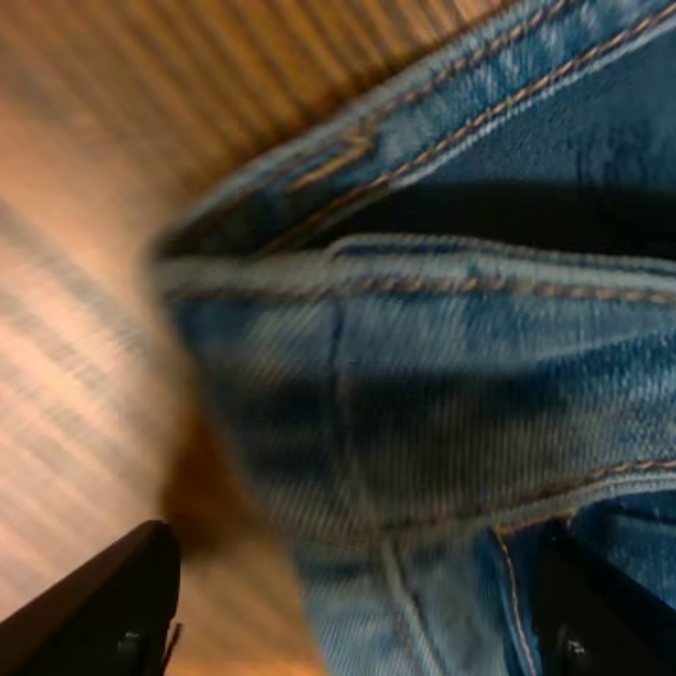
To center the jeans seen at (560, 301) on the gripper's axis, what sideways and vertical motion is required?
right by 2.8 centimetres / up by 4.1 centimetres
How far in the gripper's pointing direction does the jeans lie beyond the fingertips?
approx. 0.6 centimetres
